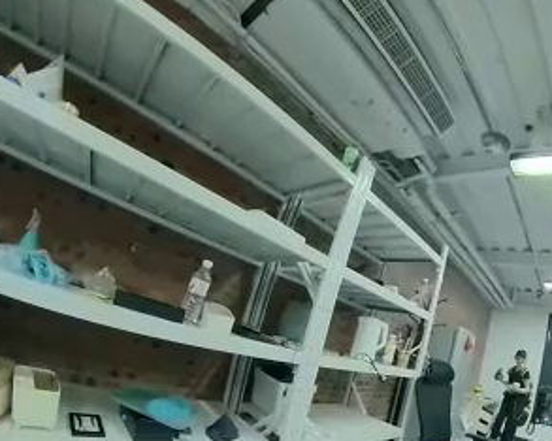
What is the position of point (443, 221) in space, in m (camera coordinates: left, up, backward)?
(-1.561, 0.058, -2.432)

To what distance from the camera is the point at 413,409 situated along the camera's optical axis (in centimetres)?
156.6

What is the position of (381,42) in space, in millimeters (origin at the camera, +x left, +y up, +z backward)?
(-464, 968, -1405)

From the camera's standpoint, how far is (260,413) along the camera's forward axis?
1.365m

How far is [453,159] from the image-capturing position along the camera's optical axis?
2.103 m

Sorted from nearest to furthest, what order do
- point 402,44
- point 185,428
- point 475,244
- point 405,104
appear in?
point 185,428, point 402,44, point 405,104, point 475,244

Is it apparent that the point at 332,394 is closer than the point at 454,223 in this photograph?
Yes

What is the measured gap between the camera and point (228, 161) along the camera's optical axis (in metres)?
1.659

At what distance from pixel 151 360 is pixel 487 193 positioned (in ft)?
9.432

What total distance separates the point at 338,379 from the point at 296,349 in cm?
110.7

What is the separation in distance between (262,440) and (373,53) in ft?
6.609

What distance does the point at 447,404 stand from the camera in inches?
56.56

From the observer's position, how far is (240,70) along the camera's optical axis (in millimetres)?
1830

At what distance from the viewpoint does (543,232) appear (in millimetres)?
2150

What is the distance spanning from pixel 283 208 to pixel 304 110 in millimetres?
733

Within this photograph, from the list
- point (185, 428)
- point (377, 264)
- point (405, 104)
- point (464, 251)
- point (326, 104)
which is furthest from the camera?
point (464, 251)

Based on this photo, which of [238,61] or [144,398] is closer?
[144,398]

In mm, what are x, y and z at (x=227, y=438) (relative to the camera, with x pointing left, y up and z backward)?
(258, -803, -954)

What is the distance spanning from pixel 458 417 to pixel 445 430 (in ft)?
3.101

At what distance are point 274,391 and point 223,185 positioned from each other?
3.702ft

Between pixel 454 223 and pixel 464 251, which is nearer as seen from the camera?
pixel 454 223

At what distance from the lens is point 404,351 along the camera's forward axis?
1544 mm

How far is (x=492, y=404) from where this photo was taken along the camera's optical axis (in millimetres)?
2470
